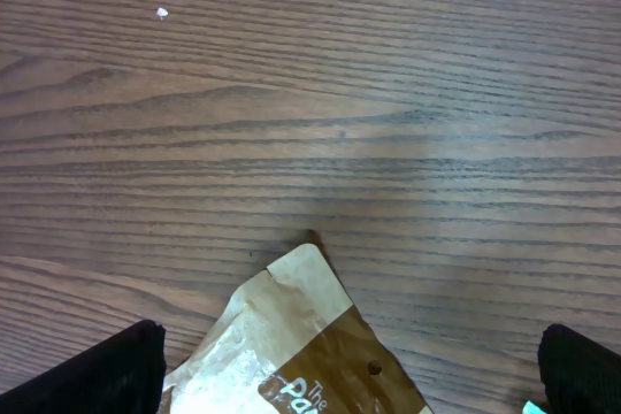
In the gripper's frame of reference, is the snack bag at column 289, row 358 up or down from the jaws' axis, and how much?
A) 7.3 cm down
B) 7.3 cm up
A)

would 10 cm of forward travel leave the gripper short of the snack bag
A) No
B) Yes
A)

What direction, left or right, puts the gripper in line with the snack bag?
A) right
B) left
B)

